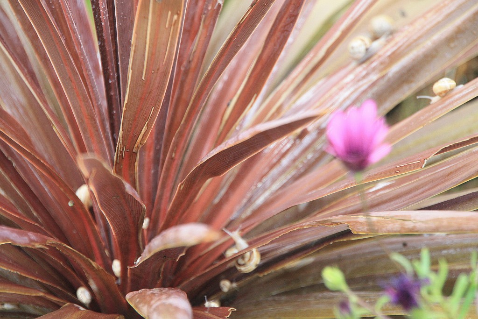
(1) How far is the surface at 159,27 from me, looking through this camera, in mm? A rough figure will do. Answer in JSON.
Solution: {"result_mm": 415}
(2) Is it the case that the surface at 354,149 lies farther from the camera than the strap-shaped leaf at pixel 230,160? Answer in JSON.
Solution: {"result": false}
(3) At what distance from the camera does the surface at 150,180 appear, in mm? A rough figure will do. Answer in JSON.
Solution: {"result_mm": 566}
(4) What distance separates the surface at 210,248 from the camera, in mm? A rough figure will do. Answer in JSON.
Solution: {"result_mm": 553}
